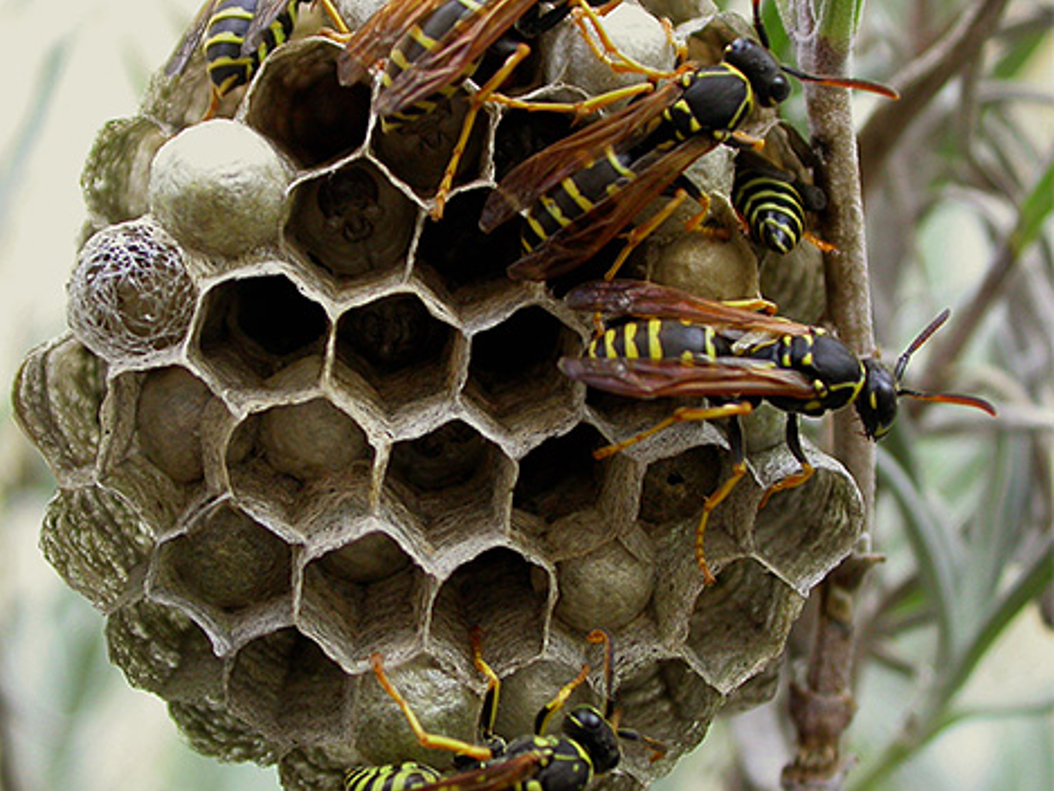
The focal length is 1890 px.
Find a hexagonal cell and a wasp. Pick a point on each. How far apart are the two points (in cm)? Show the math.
Hexagonal cell: pixel (293, 455), depth ≈ 7.7 cm
Wasp: pixel (736, 374), depth ≈ 7.2 cm
Gap in the image plane ≈ 1.8 cm
Depth gap = 7.7 - 7.2 = 0.5 cm
Total distance = sqrt(gap in the image plane^2 + depth gap^2) = sqrt(1.8^2 + 0.5^2) = 1.9 cm
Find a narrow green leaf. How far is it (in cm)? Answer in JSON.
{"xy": [927, 549], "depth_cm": 8.5}
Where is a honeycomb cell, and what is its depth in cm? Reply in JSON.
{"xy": [805, 517], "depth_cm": 7.5}
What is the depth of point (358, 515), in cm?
7.4
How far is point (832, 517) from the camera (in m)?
0.074
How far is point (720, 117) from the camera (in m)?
0.071
